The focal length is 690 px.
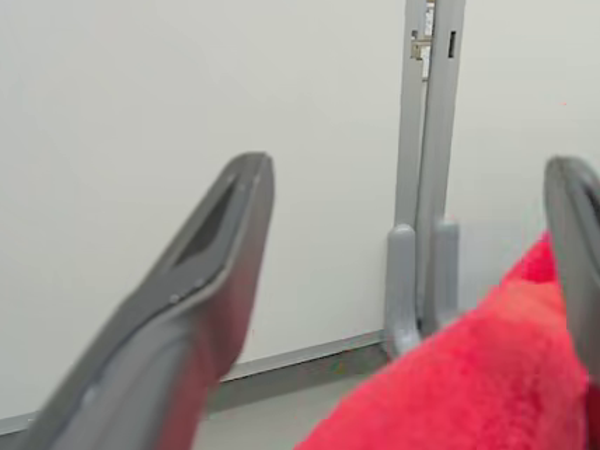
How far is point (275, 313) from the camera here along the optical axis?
37.75 inches

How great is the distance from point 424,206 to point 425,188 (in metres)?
0.028

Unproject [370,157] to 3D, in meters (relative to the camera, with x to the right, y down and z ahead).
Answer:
(0.097, -0.091, 0.920)

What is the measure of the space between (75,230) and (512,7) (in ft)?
2.048

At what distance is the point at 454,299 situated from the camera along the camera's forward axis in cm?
103.4

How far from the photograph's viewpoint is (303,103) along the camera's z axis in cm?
85.9

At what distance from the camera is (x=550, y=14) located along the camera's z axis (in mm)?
912

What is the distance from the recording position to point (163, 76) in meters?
0.793

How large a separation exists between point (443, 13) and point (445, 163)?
209 millimetres

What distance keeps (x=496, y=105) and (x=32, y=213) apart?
0.612 m

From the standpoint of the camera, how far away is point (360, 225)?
0.955m

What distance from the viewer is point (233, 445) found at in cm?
94.3

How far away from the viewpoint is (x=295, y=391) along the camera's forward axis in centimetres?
104.3

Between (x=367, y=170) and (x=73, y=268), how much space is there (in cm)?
38.5

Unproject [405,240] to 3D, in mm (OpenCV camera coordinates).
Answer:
(153, 22, 976)

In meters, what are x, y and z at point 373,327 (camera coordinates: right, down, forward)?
(0.112, 0.152, 1.029)

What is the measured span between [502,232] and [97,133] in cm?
60.0

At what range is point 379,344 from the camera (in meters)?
1.085
